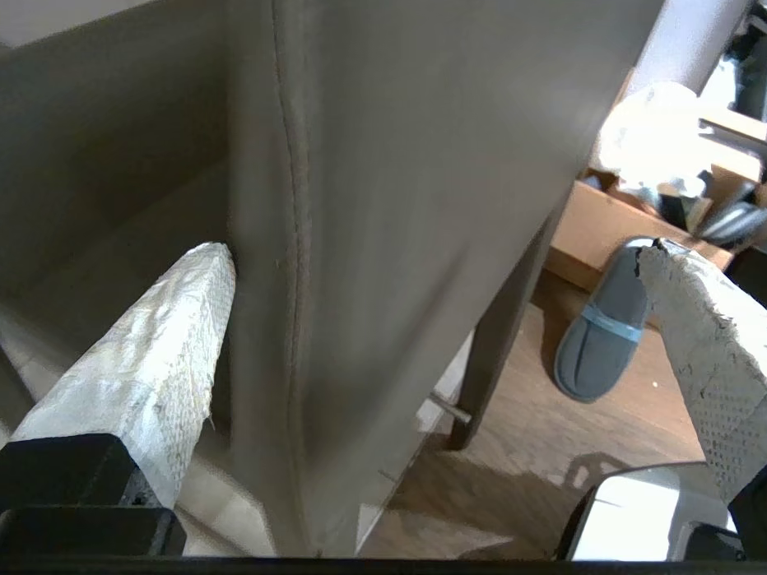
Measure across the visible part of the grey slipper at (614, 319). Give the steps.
True size ≈ 9.8 cm
Edge pixels: (587, 303), (639, 335)
Size in pixels = √((639 − 587)² + (335 − 303)²) = 61 px
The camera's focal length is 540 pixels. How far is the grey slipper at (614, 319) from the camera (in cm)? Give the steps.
Distance from the camera = focal length × true size / size in pixels = 540 × 9.8 / 61 = 86.8 cm
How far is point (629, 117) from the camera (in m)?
0.906
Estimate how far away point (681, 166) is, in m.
0.928
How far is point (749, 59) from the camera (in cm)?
122.2
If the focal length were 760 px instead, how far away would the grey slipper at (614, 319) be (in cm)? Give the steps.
Distance from the camera = focal length × true size / size in pixels = 760 × 9.8 / 61 = 122.1 cm
